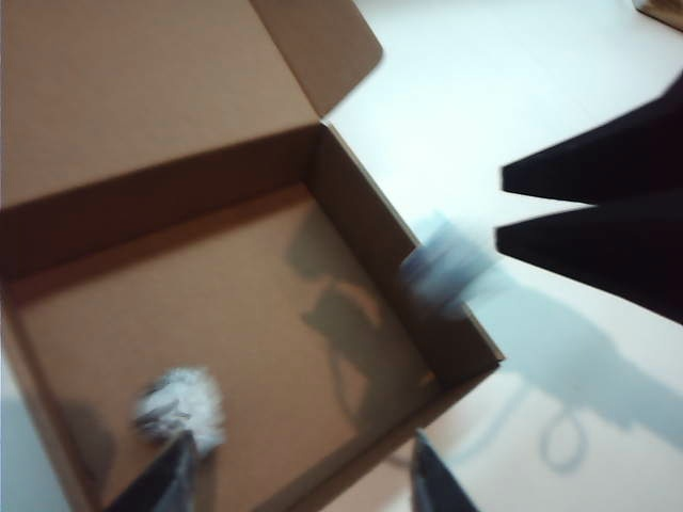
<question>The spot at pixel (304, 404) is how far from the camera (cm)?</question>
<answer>about 28.4cm</answer>
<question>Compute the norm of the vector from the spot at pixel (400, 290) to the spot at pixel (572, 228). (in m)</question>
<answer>about 0.174m</answer>
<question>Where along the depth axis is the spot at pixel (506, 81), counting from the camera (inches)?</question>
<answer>about 20.2in</answer>
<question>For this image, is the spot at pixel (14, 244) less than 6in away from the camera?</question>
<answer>no</answer>
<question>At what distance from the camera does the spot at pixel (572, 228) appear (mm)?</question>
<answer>about 149mm</answer>
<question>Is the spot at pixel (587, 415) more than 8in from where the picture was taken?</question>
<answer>yes</answer>
